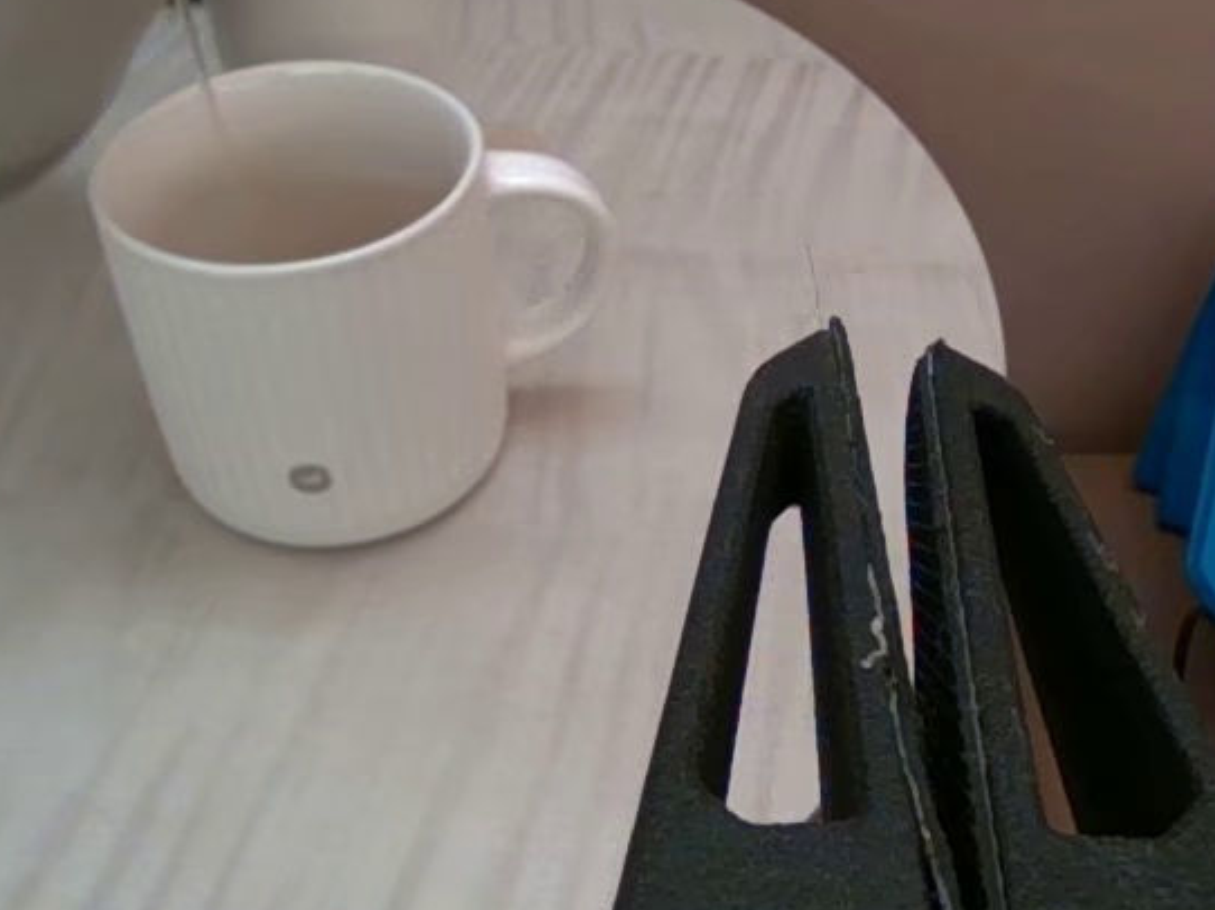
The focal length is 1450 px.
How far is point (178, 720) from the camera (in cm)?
34.5
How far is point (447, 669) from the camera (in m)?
0.36
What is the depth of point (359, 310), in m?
0.33
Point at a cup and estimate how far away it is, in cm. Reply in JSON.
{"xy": [294, 191], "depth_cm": 39.8}
